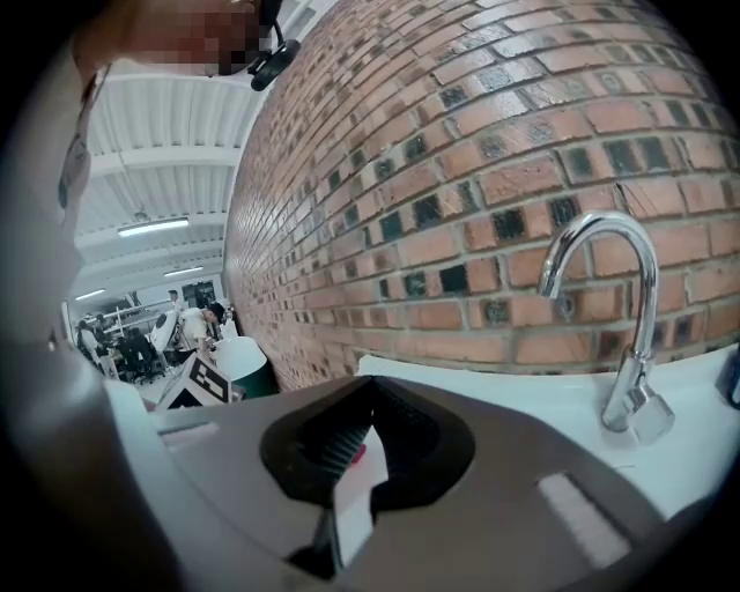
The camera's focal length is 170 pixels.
[request] Who's farther from the camera here, the surface at (x=508, y=296) or the surface at (x=380, y=132)?
[reply] The surface at (x=380, y=132)
[request] Need the farther of the surface at (x=436, y=349) and the surface at (x=228, y=242) from the camera.
[reply] The surface at (x=228, y=242)
[request] For the log: distance between the surface at (x=271, y=408) and the surface at (x=380, y=132)? No need to be exact.
[reply] 0.44m
[request] Range to the surface at (x=448, y=346)? No need to be exact.
[reply] 0.30m
[request] How far would I have to move to get from the surface at (x=228, y=242) to the surface at (x=374, y=306) in a straight line? No need to be exact.
[reply] 3.22m
[request] Range to the surface at (x=374, y=306)? No need to be exact.
[reply] 0.40m
[request] How far into the scene is the surface at (x=271, y=408), counting from the camera? No need to be exact.
[reply] 0.06m
